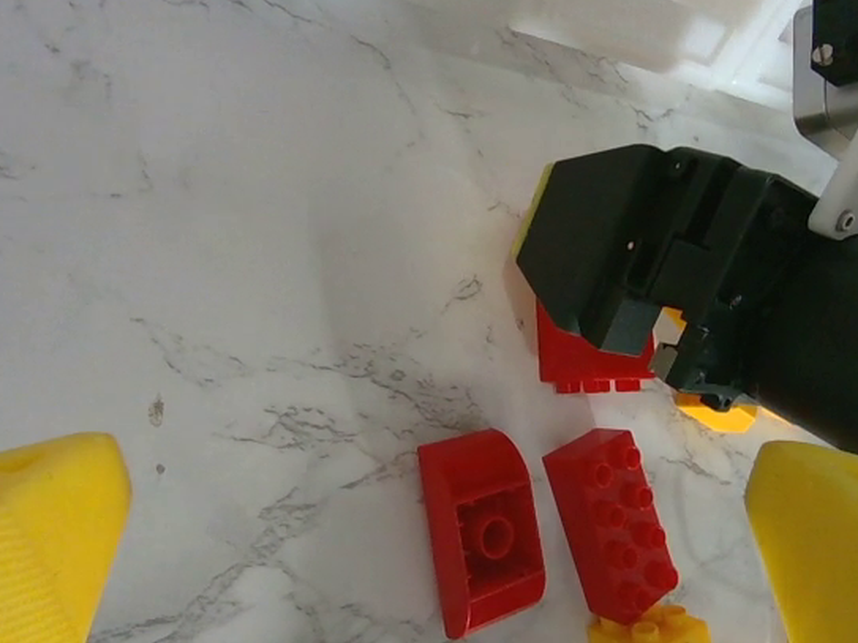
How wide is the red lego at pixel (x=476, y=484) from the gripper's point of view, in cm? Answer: about 3.6 centimeters
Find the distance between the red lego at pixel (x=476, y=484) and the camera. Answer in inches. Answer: about 7.9 inches
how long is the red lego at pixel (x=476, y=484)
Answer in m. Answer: about 0.059 meters
